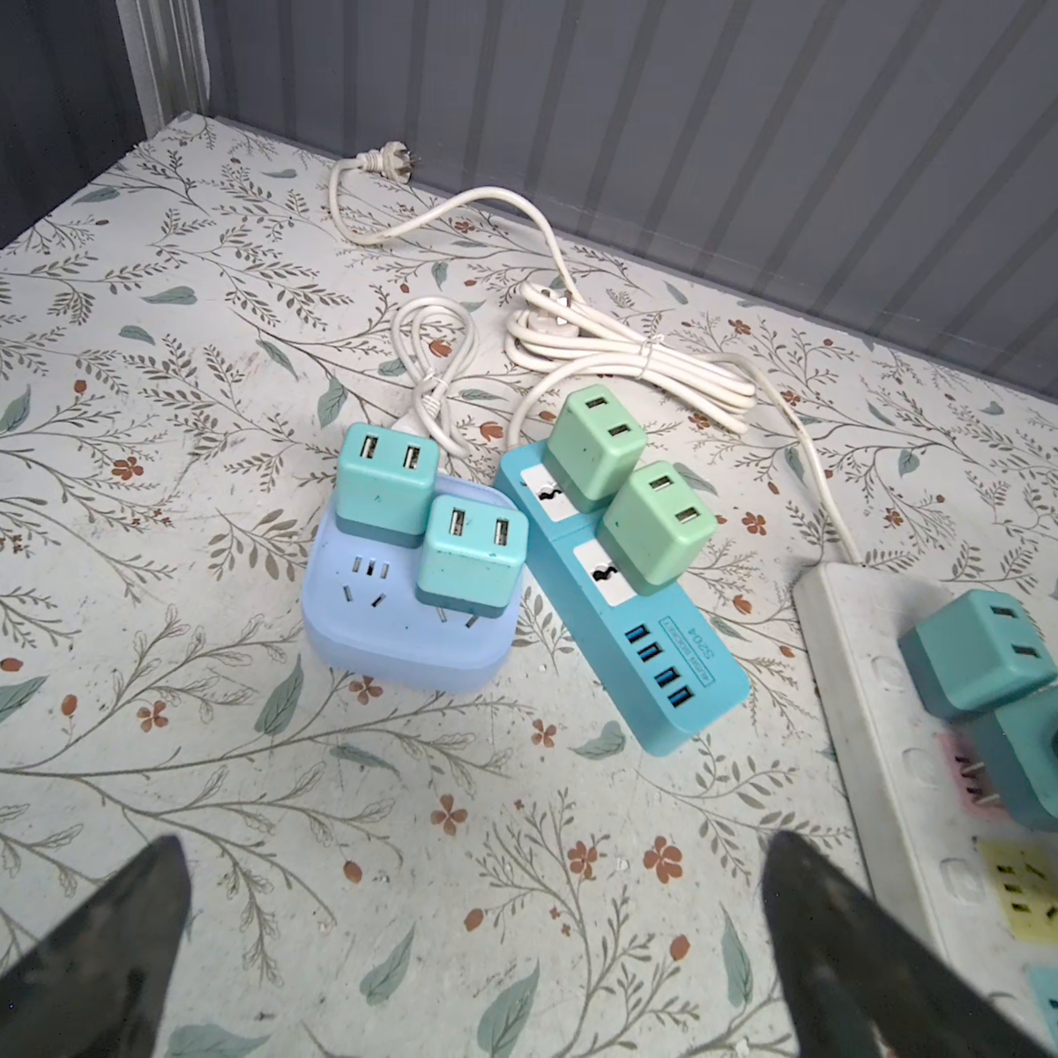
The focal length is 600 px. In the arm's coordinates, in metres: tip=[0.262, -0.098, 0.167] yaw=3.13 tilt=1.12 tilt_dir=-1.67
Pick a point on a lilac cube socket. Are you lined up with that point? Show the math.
Lilac cube socket: pixel (406, 640)
Where the gripper would land if lowered straight down: (390, 949)
Offset right in the picture ≈ -0.002 m
Offset up in the picture ≈ 0.101 m
Picture right, in the arm's axes = (cos(yaw), sin(yaw)) = (cos(3.13), sin(3.13)) = (-1.000, 0.012)
Picture up, in the arm's axes = (-sin(yaw), cos(yaw)) = (-0.012, -1.000)
Move = offset right · picture right + offset up · picture up = -0.002 · (-1.000, 0.012) + 0.101 · (-0.012, -1.000) = (0.001, -0.101) m
New position = tip + move = (0.262, -0.098) + (0.001, -0.101) = (0.263, -0.199) m
Distance to move = √(0.001² + (-0.101)²) = 0.101 m
Lined up (within 0.02 m)? 0.101 ≥ 0.02, so no
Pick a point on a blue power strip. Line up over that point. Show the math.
Blue power strip: pixel (681, 678)
Where the gripper would land if lowered straight down: (390, 949)
Offset right in the picture ≈ 0.121 m
Offset up in the picture ≈ 0.092 m
Picture right, in the arm's axes = (cos(yaw), sin(yaw)) = (cos(3.13), sin(3.13)) = (-1.000, 0.012)
Picture up, in the arm's axes = (-sin(yaw), cos(yaw)) = (-0.012, -1.000)
Move = offset right · picture right + offset up · picture up = 0.121 · (-1.000, 0.012) + 0.092 · (-0.012, -1.000) = (-0.122, -0.091) m
New position = tip + move = (0.262, -0.098) + (-0.122, -0.091) = (0.140, -0.189) m
Distance to move = √((-0.122)² + (-0.091)²) = 0.152 m
Lined up to begin with (within 0.02 m)? 0.152 ≥ 0.02, so no
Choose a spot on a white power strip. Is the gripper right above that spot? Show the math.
White power strip: pixel (856, 661)
Where the gripper would land if lowered straight down: (390, 949)
Offset right in the picture ≈ 0.218 m
Offset up in the picture ≈ 0.108 m
Picture right, in the arm's axes = (cos(yaw), sin(yaw)) = (cos(3.13), sin(3.13)) = (-1.000, 0.012)
Picture up, in the arm's axes = (-sin(yaw), cos(yaw)) = (-0.012, -1.000)
Move = offset right · picture right + offset up · picture up = 0.218 · (-1.000, 0.012) + 0.108 · (-0.012, -1.000) = (-0.219, -0.105) m
New position = tip + move = (0.262, -0.098) + (-0.219, -0.105) = (0.043, -0.203) m
Distance to move = √((-0.219)² + (-0.105)²) = 0.243 m
Lined up (within 0.02 m)? 0.243 ≥ 0.02, so no
